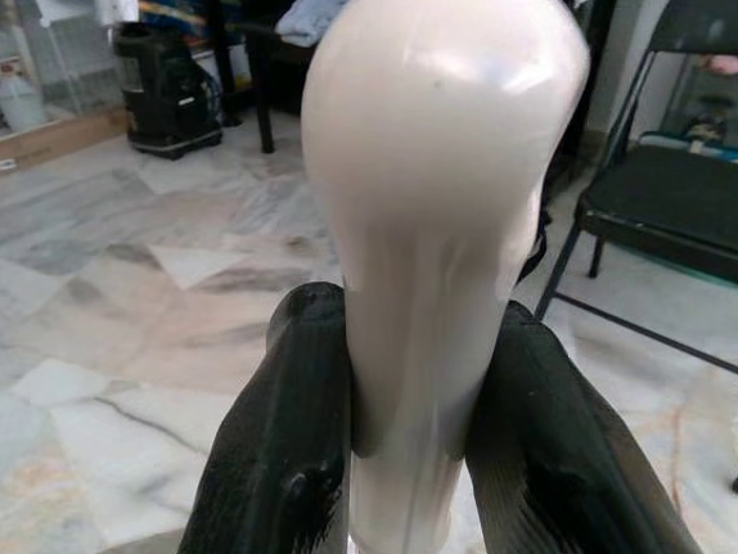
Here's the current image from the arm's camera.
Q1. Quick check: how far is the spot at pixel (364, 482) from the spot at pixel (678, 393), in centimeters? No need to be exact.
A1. roughly 114 centimeters

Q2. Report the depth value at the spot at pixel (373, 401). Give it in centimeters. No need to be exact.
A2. roughly 7 centimeters

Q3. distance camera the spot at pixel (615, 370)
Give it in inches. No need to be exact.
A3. roughly 42 inches

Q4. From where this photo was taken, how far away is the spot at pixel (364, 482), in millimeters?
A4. roughly 92 millimeters

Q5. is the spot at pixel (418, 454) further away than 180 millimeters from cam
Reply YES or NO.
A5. NO

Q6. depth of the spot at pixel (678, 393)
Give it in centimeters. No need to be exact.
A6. roughly 103 centimeters

